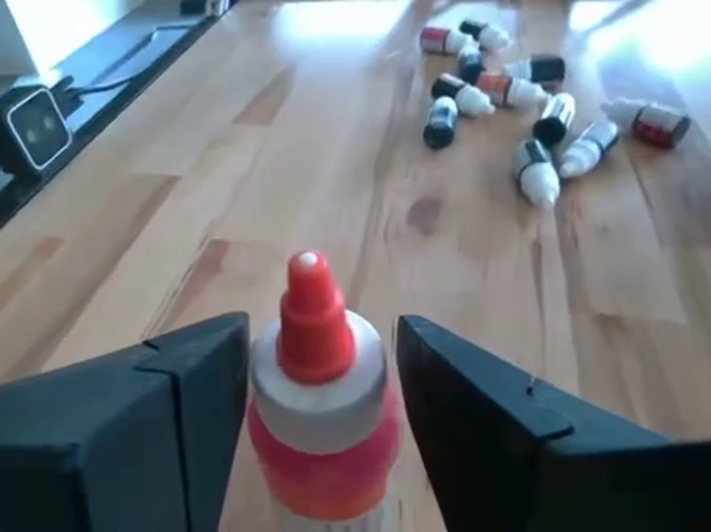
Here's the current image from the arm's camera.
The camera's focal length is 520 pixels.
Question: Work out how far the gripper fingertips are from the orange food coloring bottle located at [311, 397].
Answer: 17 mm.

